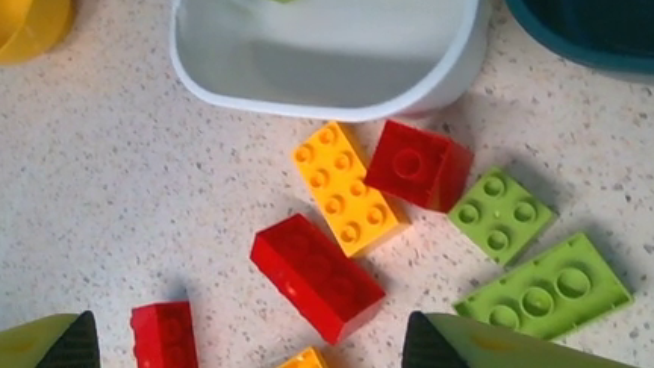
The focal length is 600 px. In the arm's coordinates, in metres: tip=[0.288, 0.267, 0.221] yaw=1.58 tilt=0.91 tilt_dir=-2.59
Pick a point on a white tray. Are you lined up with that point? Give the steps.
White tray: at (361, 79)
Spot straight below the gripper: (512, 309)
Gap right in the image ≈ -0.062 m
Gap up in the image ≈ 0.120 m
Image right, in the arm's axes = (cos(yaw), sin(yaw)) = (cos(1.58), sin(1.58)) = (-0.009, 1.000)
Image up, in the arm's axes = (-sin(yaw), cos(yaw)) = (-1.000, -0.009)
Move = gap right × image right + gap up × image up = -0.062 × (-0.009, 1.000) + 0.120 × (-1.000, -0.009) = (-0.119, -0.063) m
New position = tip + move = (0.288, 0.267) + (-0.119, -0.063) = (0.169, 0.204) m
Length of the move = √((-0.119)² + (-0.063)²) = 0.135 m
Lined up (within 0.02 m)? 0.135 ≥ 0.02, so no
